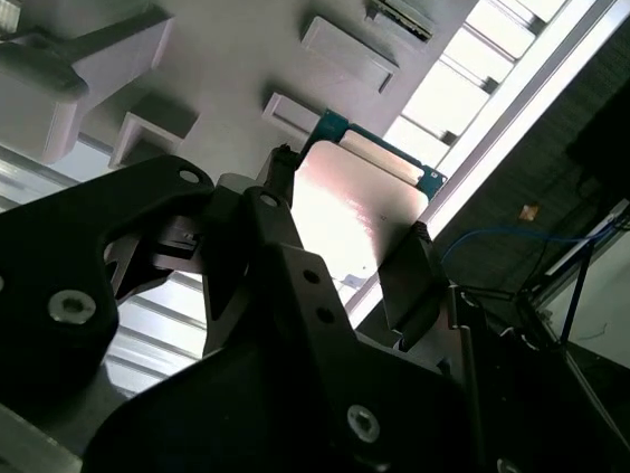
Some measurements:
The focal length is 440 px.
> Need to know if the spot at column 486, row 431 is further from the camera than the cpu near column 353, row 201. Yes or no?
no
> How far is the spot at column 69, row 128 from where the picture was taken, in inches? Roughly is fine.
about 6in
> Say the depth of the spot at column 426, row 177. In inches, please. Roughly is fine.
about 6in
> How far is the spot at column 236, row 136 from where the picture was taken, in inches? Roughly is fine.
about 11in
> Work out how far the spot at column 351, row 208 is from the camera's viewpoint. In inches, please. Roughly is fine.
about 6in
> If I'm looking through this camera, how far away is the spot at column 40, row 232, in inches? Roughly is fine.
about 3in
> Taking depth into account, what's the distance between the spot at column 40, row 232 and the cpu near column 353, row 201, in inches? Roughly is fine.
about 4in
